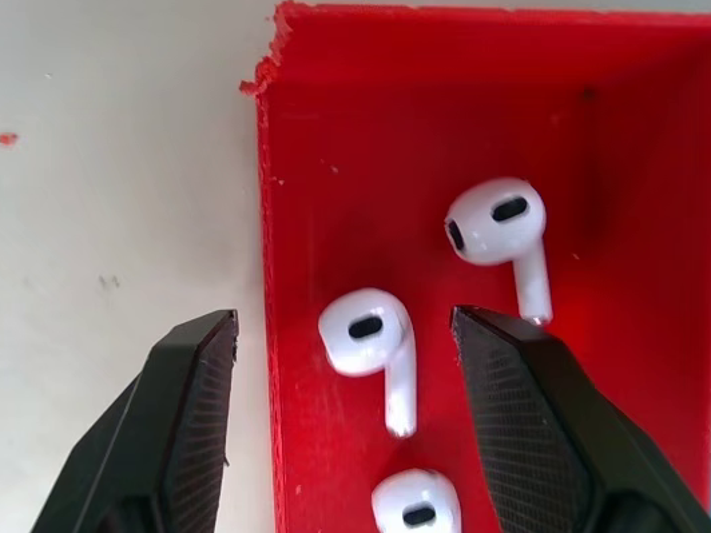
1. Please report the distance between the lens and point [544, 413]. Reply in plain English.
Point [544, 413] lies at roughly 6.8 centimetres from the camera.
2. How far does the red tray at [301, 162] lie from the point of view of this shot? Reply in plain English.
The image puts the red tray at [301, 162] at a depth of 11.1 centimetres.
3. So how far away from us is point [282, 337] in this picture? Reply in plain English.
Along the camera's viewing axis, point [282, 337] is 11.5 centimetres out.
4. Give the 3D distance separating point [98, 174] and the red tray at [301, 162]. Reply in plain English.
The 3D distance between point [98, 174] and the red tray at [301, 162] comes to 4.4 centimetres.
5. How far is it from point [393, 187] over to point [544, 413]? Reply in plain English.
The distance separating point [393, 187] and point [544, 413] is roughly 6.2 centimetres.
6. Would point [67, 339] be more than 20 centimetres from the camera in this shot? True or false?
false
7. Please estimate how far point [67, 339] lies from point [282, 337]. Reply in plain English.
The distance separating point [67, 339] and point [282, 337] is roughly 4.7 centimetres.
